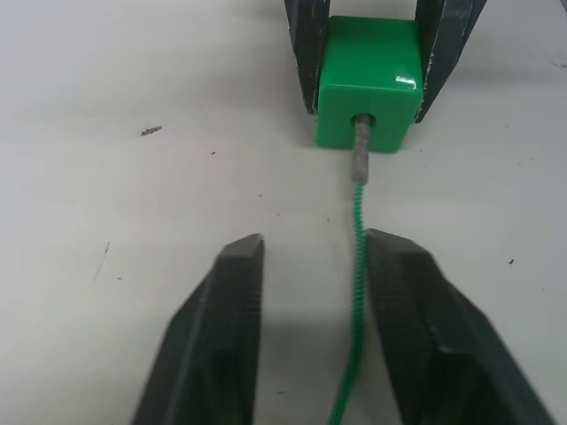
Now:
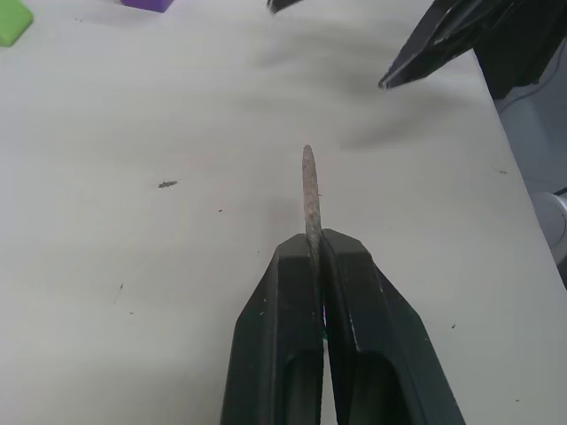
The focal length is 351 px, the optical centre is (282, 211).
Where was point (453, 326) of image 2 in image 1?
[511, 261]
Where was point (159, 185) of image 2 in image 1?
[142, 133]
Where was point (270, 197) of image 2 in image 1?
[272, 131]
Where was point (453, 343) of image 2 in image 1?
[514, 285]
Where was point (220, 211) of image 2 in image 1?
[213, 154]
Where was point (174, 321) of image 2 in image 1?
[167, 286]
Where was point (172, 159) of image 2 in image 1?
[155, 103]
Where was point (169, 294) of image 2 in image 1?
[160, 255]
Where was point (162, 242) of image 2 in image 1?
[149, 196]
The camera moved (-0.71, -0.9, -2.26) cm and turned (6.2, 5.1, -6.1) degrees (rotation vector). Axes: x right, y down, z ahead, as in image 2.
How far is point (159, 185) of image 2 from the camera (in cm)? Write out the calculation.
In image 1: (142, 133)
Lens distortion: small
Without the rotation = (142, 133) rotated by (-6.2, -5.1, 6.1) degrees = (115, 153)
Disparity in x = 115 − 159 = -44 px
Pixels from centre = 115 − 282 = -167 px
Depth = (focal length × move right − pixels from centre × move ahead) / disparity = (351 × (-0.71) − (-167) × (-2.26)) / (-44) = (-249.21 − 377.42) / (-44) = -626.63 / (-44) = 14.2 cm
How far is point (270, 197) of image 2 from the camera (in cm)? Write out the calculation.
In image 1: (272, 131)
Lens distortion: small
Without the rotation = (272, 131) rotated by (-6.2, -5.1, 6.1) degrees = (248, 168)
Disparity in y = 168 − 197 = -29 px
Pixels from centre = 168 − 211 = -43 px
Depth = (focal length × move down − pixels from centre × move ahead) / disparity = (351 × (-0.9) − (-43) × (-2.26)) / (-29) = (-315.9 − 97.18) / (-29) = -413.08 / (-29) = 14.2 cm
